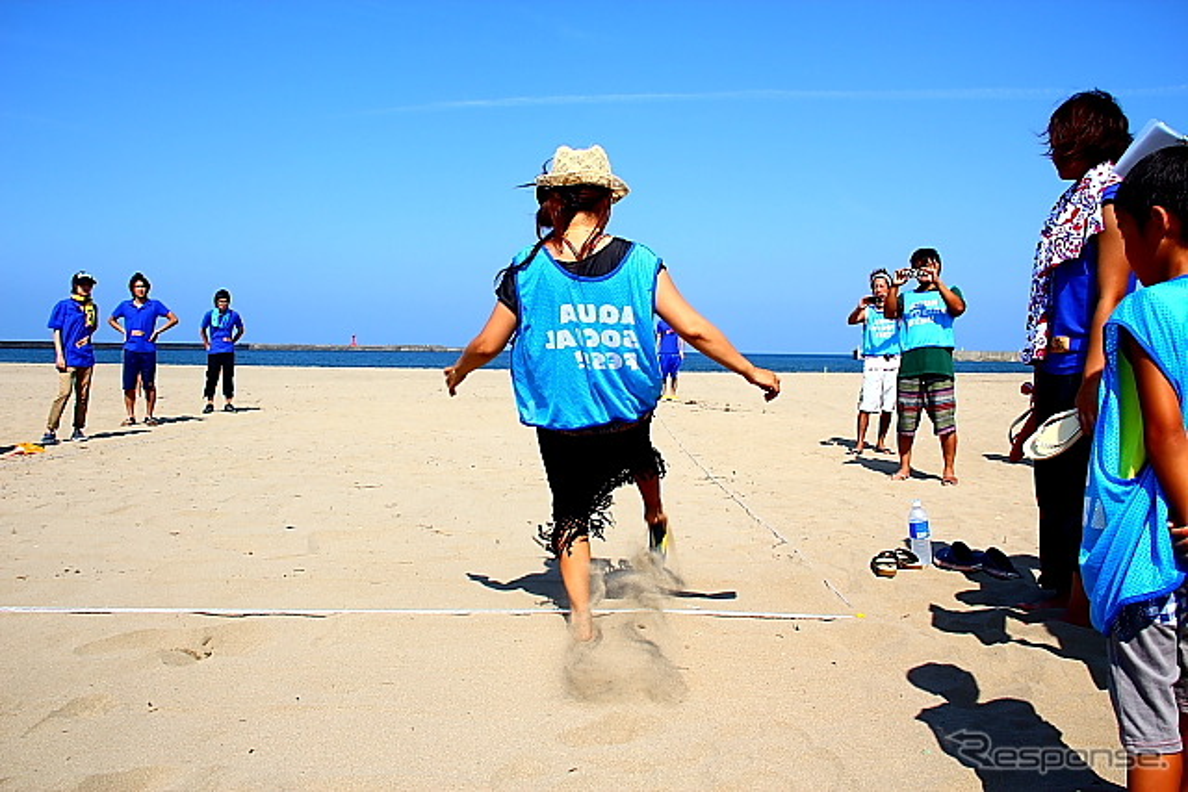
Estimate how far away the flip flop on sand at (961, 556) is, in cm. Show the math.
Edge pixels: (933, 556), (982, 556)
Actual size ~ 24.9 cm
Size in the image = 982 - 933 = 49 px
Focal length ~ 950 px
Depth = focal length * actual size / size in the image = 950 * 24.9 / 49 = 482.8 cm
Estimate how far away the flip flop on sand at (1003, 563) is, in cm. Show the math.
Edge pixels: (983, 570), (1018, 570)
Actual size ~ 17.3 cm
Size in the image = 1018 - 983 = 35 px
Depth = focal length * actual size / size in the image = 950 * 17.3 / 35 = 469.6 cm
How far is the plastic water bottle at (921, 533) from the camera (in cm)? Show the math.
Edge pixels: (916, 499), (921, 565)
Actual size ~ 34.6 cm
Size in the image = sqrt((921 - 916)**2 + (565 - 499)**2) = 66 px
Depth = focal length * actual size / size in the image = 950 * 34.6 / 66 = 498.0 cm
